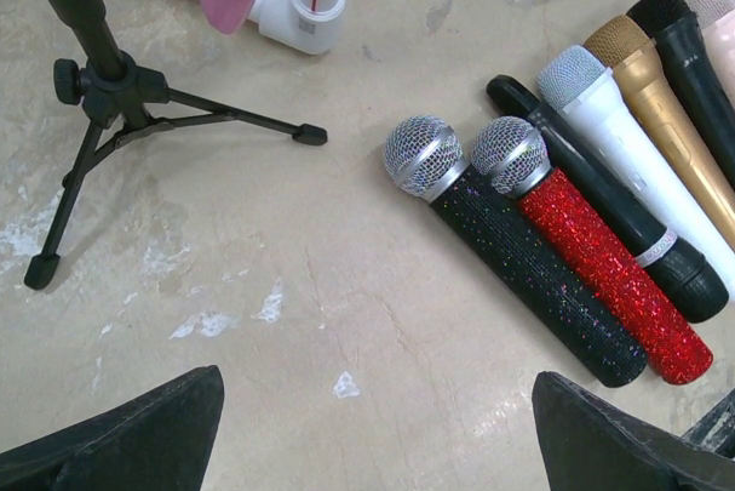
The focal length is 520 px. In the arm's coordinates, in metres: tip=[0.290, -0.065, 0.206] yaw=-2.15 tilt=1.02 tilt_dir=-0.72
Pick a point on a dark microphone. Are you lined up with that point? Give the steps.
Dark microphone: pixel (429, 169)
Where the gripper would land, going straight down: (319, 379)
Gap right in the picture ~ 0.059 m
Gap up in the picture ~ 0.128 m
Picture right, in the arm's axes = (cos(yaw), sin(yaw)) = (cos(-2.15), sin(-2.15)) = (-0.547, -0.837)
Picture up, in the arm's axes = (-sin(yaw), cos(yaw)) = (0.837, -0.547)
Move = gap right * picture right + gap up * picture up = 0.059 * (-0.547, -0.837) + 0.128 * (0.837, -0.547) = (0.075, -0.119) m
Target = tip + move = (0.290, -0.065) + (0.075, -0.119) = (0.365, -0.184) m
Length of the move = sqrt(0.075**2 + (-0.119)**2) = 0.141 m
Lined up (within 0.02 m)? 0.141 >= 0.02, so no
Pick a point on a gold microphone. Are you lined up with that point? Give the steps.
Gold microphone: pixel (619, 43)
Where the gripper would land, going straight down: (319, 379)
Gap right in the picture ~ 0.205 m
Gap up in the picture ~ 0.244 m
Picture right, in the arm's axes = (cos(yaw), sin(yaw)) = (cos(-2.15), sin(-2.15)) = (-0.547, -0.837)
Picture up, in the arm's axes = (-sin(yaw), cos(yaw)) = (0.837, -0.547)
Move = gap right * picture right + gap up * picture up = 0.205 * (-0.547, -0.837) + 0.244 * (0.837, -0.547) = (0.092, -0.305) m
Target = tip + move = (0.290, -0.065) + (0.092, -0.305) = (0.382, -0.370) m
Length of the move = sqrt(0.092**2 + (-0.305)**2) = 0.319 m
Lined up (within 0.02 m)? 0.319 >= 0.02, so no
